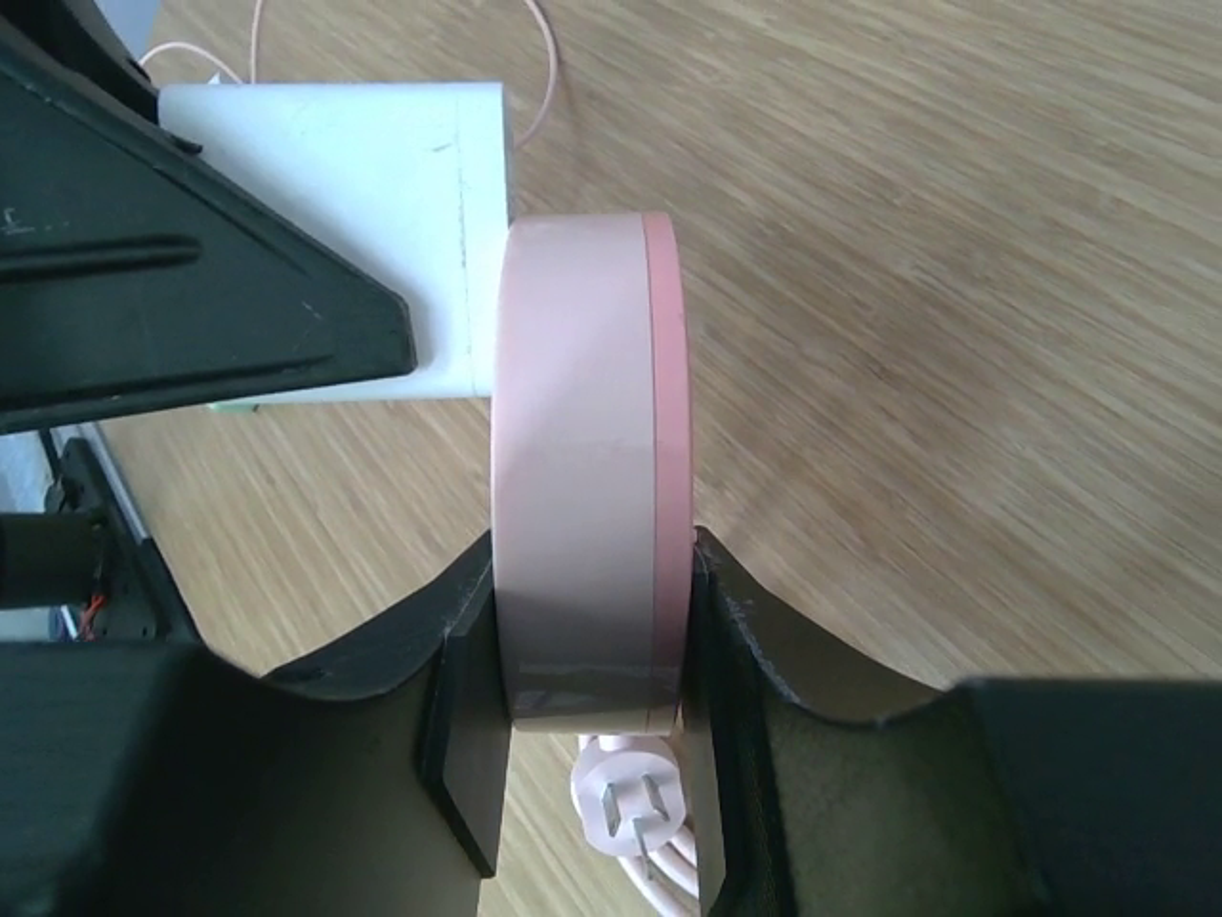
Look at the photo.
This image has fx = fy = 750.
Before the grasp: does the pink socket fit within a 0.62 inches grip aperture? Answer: no
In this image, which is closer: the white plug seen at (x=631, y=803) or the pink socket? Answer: pink socket
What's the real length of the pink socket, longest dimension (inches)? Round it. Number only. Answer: 3
